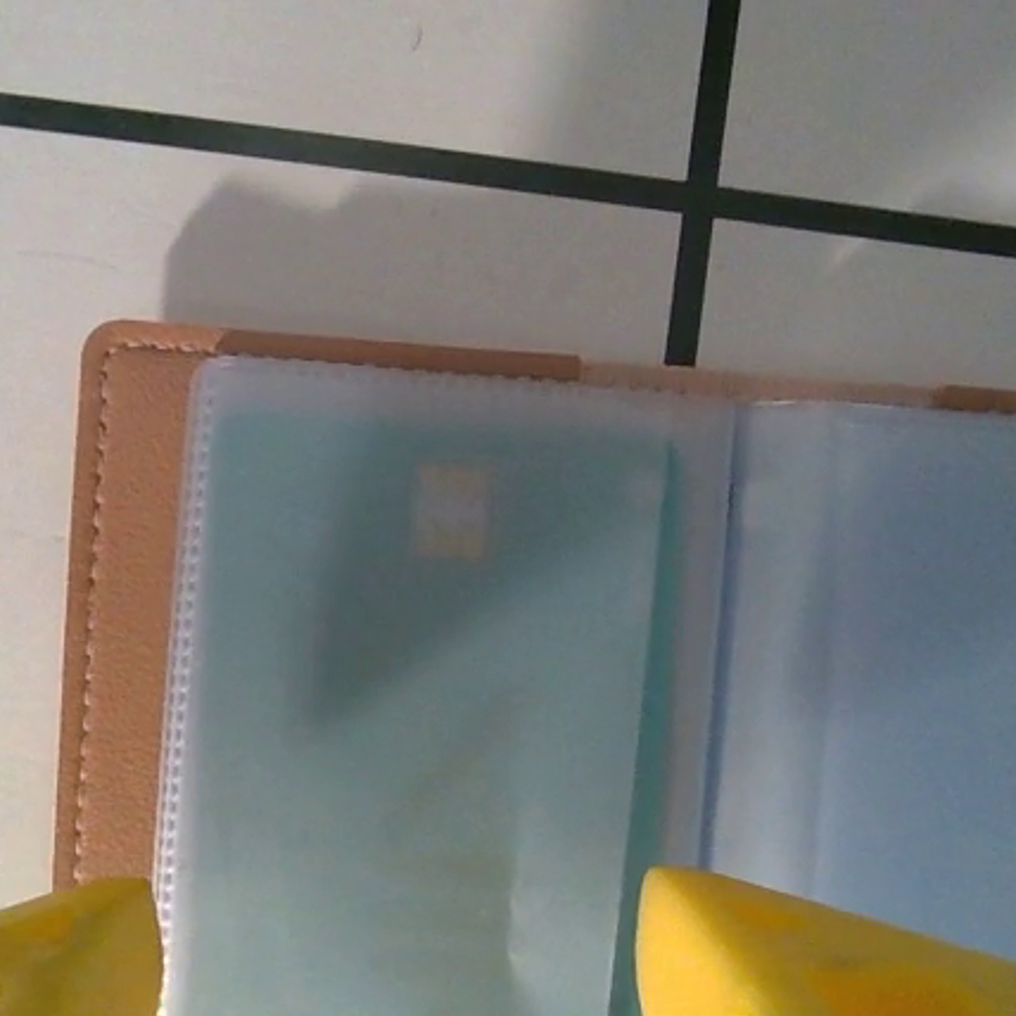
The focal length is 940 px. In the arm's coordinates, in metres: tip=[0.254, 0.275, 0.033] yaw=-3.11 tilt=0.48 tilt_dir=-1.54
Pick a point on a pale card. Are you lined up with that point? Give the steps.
Pale card: at (423, 784)
Spot straight below the gripper: (393, 884)
Error right in the image ≈ 0.003 m
Error up in the image ≈ 0.011 m
Image right, in the arm's axes = (cos(yaw), sin(yaw)) = (cos(-3.11), sin(-3.11)) = (-1.000, -0.032)
Image up, in the arm's axes = (-sin(yaw), cos(yaw)) = (0.032, -1.000)
Move = error right * image right + error up * image up = 0.003 * (-1.000, -0.032) + 0.011 * (0.032, -1.000) = (-0.003, -0.011) m
New position = tip + move = (0.254, 0.275) + (-0.003, -0.011) = (0.251, 0.264) m
Length of the move = sqrt((-0.003)^2 + (-0.011)^2) = 0.011 m
Lined up (within 0.02 m)? 0.011 < 0.02, so yes
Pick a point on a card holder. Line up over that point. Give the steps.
Card holder: at (117, 620)
Spot straight below the gripper: (393, 884)
Error right in the image ≈ -0.033 m
Error up in the image ≈ 0.030 m
Image right, in the arm's axes = (cos(yaw), sin(yaw)) = (cos(-3.11), sin(-3.11)) = (-1.000, -0.032)
Image up, in the arm's axes = (-sin(yaw), cos(yaw)) = (0.032, -1.000)
Move = error right * image right + error up * image up = -0.033 * (-1.000, -0.032) + 0.030 * (0.032, -1.000) = (0.034, -0.029) m
New position = tip + move = (0.254, 0.275) + (0.034, -0.029) = (0.288, 0.246) m
Length of the move = sqrt(0.034^2 + (-0.029)^2) = 0.045 m
Already lined up (within 0.02 m)? 0.045 >= 0.02, so no
